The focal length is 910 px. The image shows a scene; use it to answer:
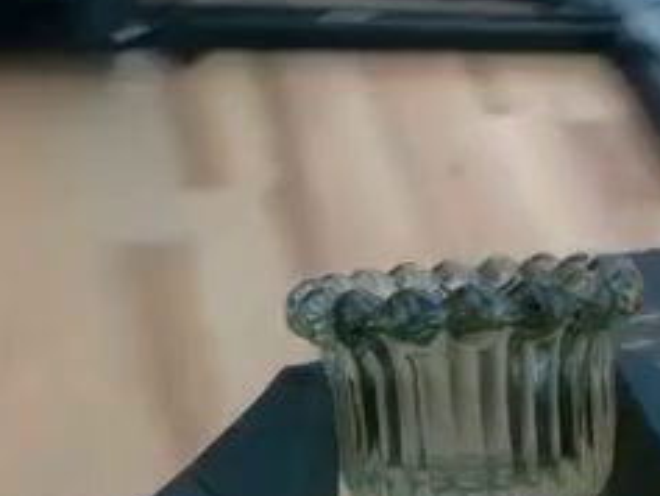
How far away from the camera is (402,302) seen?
0.09 meters

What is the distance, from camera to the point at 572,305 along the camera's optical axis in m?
0.09

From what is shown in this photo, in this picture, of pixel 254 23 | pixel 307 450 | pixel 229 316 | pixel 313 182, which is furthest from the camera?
pixel 254 23

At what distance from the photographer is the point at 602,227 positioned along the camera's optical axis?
478 millimetres

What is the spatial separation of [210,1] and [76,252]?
7.16 inches

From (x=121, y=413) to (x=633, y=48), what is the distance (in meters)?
0.40

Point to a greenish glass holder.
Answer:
(469, 436)

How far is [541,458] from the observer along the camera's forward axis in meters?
0.09

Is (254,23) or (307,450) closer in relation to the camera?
(307,450)

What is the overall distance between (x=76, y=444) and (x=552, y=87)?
351 millimetres

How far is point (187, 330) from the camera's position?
1.252ft

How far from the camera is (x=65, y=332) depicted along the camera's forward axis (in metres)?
0.37

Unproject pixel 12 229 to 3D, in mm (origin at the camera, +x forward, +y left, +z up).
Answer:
(394, 136, 8)

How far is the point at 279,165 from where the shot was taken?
17.84 inches

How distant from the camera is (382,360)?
92mm

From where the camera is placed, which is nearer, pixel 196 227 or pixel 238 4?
pixel 196 227

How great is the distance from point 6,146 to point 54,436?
15.0 cm

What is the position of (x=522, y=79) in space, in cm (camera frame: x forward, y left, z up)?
(54.3, -11.7, 10.2)
